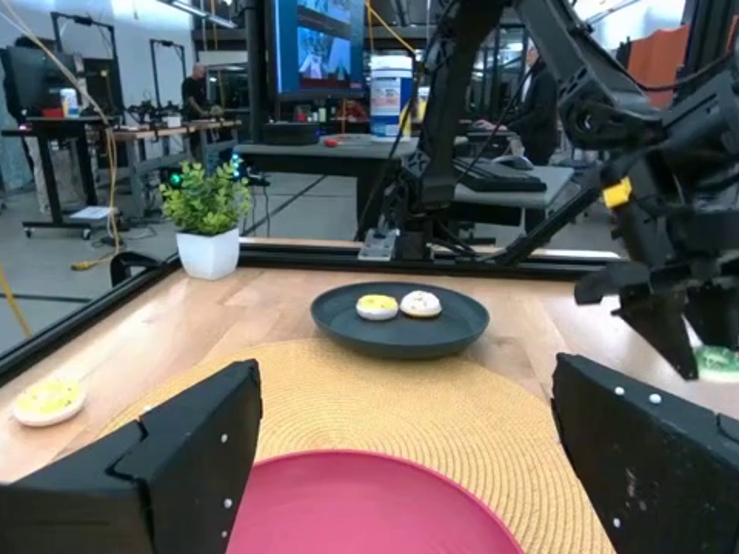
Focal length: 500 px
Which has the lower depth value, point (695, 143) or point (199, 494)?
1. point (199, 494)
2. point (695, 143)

1. point (199, 494)

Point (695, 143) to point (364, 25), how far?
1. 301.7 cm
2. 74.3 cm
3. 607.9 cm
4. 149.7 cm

4. 149.7 cm

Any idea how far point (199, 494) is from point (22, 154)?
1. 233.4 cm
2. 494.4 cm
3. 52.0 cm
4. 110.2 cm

2. 494.4 cm

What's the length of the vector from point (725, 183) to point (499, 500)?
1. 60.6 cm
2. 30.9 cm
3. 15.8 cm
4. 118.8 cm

2. 30.9 cm

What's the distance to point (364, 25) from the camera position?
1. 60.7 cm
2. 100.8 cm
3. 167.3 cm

3. 167.3 cm

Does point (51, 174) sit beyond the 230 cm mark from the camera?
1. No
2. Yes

2. Yes

